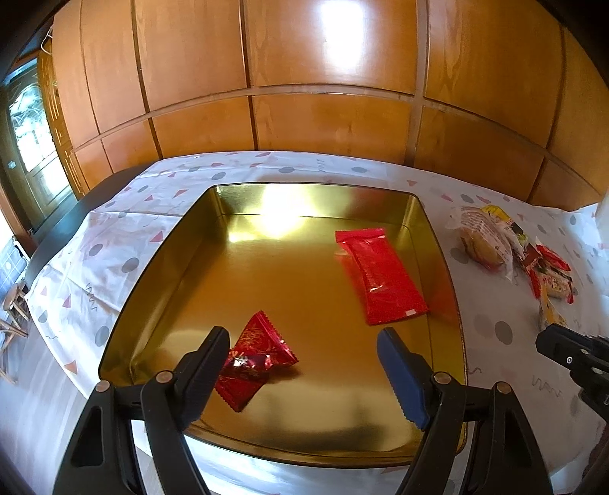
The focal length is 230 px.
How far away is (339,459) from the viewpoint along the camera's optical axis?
119mm

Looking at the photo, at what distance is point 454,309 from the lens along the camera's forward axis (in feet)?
0.483

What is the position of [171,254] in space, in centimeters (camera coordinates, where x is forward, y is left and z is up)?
(23.1, 14.6, 1.1)

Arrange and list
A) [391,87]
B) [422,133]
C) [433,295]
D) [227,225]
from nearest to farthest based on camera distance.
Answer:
1. [433,295]
2. [227,225]
3. [391,87]
4. [422,133]

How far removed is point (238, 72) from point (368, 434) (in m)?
0.672

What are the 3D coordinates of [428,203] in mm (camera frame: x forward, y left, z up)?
(341, -212, 103)

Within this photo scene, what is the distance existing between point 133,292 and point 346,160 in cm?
44.0

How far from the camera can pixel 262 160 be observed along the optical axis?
455 mm

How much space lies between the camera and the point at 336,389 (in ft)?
0.542

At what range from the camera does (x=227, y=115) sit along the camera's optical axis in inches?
19.36

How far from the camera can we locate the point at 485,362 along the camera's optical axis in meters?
0.161

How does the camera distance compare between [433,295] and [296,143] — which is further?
[296,143]

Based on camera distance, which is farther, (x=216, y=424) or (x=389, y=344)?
(x=216, y=424)

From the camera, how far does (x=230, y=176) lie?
1.364ft

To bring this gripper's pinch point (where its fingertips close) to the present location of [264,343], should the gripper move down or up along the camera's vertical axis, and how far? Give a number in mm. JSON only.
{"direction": "down", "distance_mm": 25}

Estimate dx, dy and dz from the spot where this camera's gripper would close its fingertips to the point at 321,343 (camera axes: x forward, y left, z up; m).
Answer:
(0.063, -0.017, -0.033)

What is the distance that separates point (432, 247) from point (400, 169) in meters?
0.297

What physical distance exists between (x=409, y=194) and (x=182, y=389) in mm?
285

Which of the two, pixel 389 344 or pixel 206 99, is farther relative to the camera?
pixel 206 99

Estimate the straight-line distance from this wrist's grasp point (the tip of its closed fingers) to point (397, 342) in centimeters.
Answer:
5.5

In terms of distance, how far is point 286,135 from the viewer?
19.90 inches

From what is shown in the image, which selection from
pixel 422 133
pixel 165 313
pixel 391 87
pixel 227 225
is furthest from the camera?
pixel 422 133

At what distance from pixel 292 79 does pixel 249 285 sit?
46.0cm

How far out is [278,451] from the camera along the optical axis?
128 millimetres

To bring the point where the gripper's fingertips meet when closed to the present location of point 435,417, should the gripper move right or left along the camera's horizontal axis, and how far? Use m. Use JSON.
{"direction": "right", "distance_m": 0.041}

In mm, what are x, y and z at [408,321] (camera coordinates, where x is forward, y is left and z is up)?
(199, -100, -53)

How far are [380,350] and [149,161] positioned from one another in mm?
906
